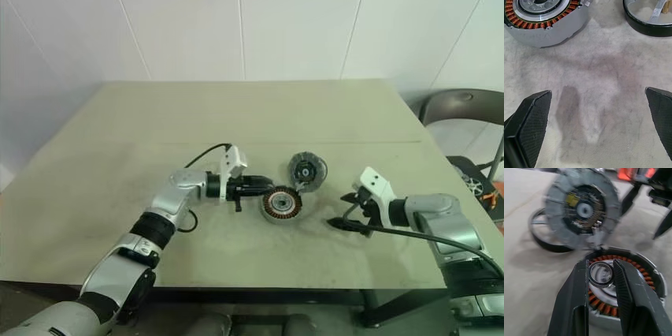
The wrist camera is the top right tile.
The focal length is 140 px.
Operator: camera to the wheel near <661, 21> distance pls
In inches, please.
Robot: 6 inches
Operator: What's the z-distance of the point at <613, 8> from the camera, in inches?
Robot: 6 inches
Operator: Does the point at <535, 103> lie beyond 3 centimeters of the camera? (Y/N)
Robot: Y
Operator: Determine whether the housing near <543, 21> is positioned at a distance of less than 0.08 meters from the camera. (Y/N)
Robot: N
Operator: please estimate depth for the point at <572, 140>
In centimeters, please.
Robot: 11 centimeters
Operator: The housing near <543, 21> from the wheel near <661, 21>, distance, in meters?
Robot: 0.12 meters
